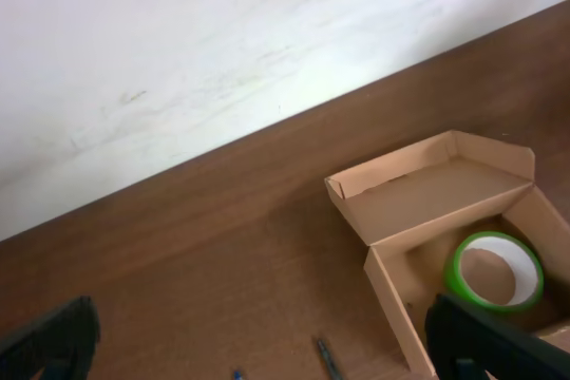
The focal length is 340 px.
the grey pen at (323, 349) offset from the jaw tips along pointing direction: 0.228 metres
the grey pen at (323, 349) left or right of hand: right
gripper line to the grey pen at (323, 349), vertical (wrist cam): 0.298 metres down
